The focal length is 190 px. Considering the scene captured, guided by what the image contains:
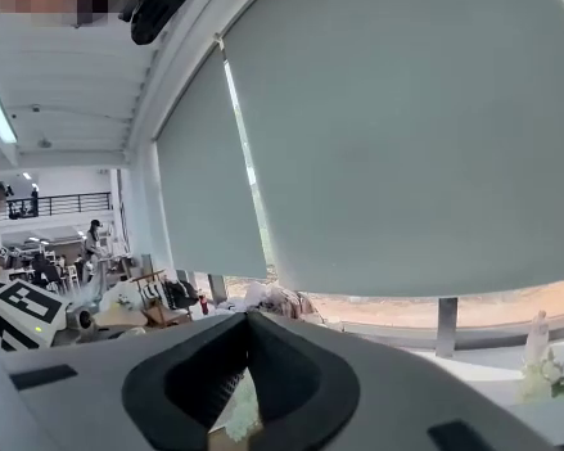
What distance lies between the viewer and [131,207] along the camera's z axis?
291.7cm

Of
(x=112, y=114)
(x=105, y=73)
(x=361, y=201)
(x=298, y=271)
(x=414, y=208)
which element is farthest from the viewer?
(x=112, y=114)

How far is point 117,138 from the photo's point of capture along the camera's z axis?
229.3 centimetres

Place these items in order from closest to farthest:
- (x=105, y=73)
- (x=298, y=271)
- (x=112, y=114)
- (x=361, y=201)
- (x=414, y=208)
(x=414, y=208) → (x=361, y=201) → (x=298, y=271) → (x=105, y=73) → (x=112, y=114)

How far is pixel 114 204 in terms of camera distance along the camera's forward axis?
5.909m

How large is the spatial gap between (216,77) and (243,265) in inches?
56.98

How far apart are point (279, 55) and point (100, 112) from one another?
2.529m

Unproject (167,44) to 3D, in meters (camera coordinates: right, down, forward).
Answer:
(-0.929, -1.606, 1.125)

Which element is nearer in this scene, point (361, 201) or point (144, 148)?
point (361, 201)

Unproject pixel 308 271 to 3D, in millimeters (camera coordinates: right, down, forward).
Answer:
(138, 232, 980)

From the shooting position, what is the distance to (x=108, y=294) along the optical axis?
2048mm

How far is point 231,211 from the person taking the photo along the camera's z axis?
1.308 metres

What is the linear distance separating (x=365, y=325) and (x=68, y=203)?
9.697 meters

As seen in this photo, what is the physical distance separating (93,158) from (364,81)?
397.4 centimetres

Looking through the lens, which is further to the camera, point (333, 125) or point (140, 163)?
point (140, 163)

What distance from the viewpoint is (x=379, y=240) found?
75.4 centimetres

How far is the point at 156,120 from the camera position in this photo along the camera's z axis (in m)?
1.911

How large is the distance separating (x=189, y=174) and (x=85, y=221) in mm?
7828

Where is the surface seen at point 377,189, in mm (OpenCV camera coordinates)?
(372, -136, 735)

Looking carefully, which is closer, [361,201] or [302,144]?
[361,201]

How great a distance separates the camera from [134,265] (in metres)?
3.228

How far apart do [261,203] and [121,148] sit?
3.328 m

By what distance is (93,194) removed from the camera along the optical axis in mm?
5642
